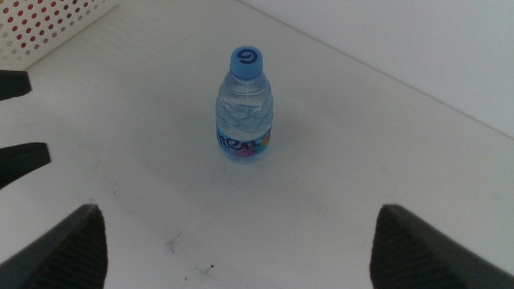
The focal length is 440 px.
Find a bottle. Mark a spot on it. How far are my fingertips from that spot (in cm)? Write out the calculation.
Where the fingertips would meet: pixel (240, 238), depth ≈ 11.9 cm
Bottle: pixel (245, 93), depth ≈ 44.5 cm
Forward = object depth − fingertip depth = 44.5 − 11.9 = 32.6 cm
Right of the fingertips ≈ 2.4 cm
Down from the fingertips ≈ -6.0 cm
Straight-line distance = √(forward² + right² + down²) = √(32.6² + 2.4² + (-6.0)²) = 33.2 cm
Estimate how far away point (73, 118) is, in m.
0.598
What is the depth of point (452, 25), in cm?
51.5
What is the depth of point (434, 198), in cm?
53.2
